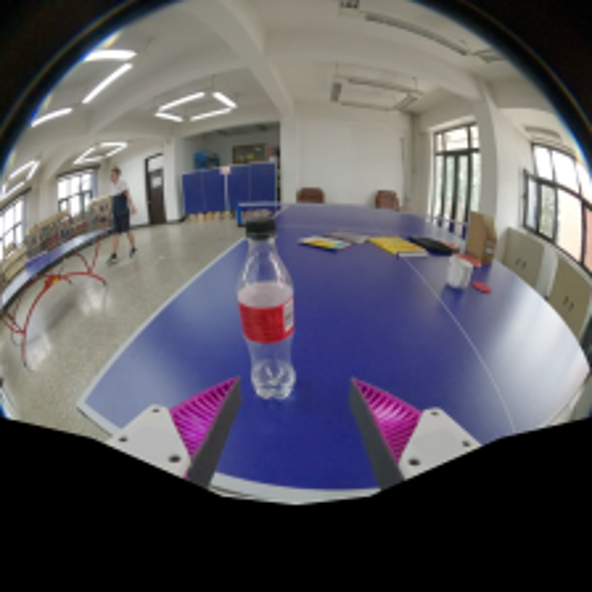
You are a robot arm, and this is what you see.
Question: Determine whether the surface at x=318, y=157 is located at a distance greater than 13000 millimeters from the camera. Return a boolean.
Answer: False

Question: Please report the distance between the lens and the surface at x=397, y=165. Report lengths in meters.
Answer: About 5.452 meters.

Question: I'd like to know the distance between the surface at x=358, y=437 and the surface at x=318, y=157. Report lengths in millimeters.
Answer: About 6741 millimeters.

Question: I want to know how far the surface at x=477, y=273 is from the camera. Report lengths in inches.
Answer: About 30.7 inches.

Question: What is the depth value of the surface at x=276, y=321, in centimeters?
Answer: About 23.7 centimeters.

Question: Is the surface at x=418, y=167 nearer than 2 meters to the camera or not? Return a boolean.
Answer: False

